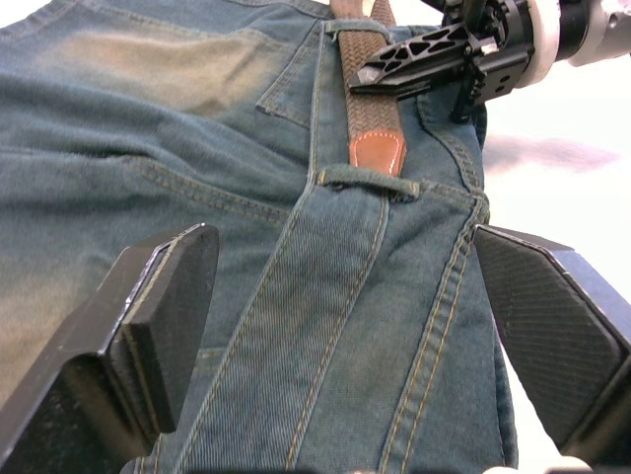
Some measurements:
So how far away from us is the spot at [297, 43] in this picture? 0.301 meters.
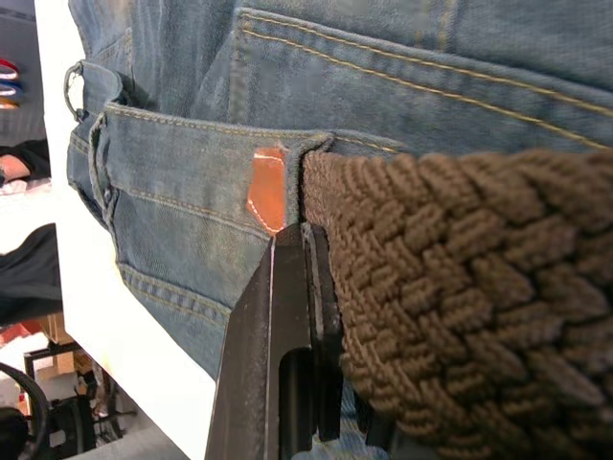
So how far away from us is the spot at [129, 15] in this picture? 0.246 meters.
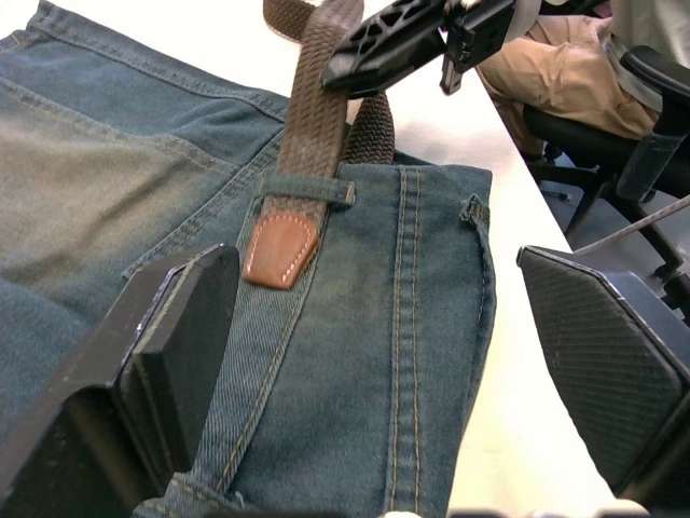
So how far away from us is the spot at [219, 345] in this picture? 0.085 meters.
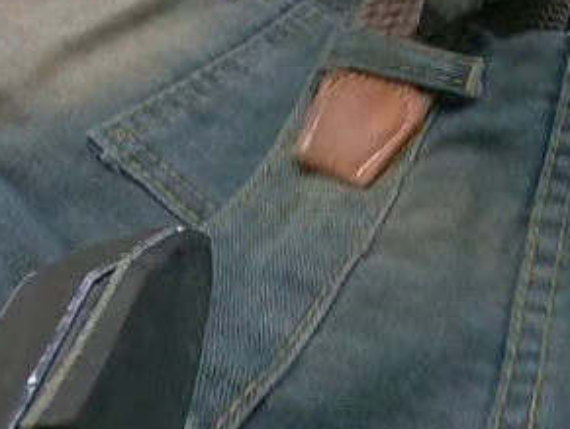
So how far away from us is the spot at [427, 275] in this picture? 0.206 meters.
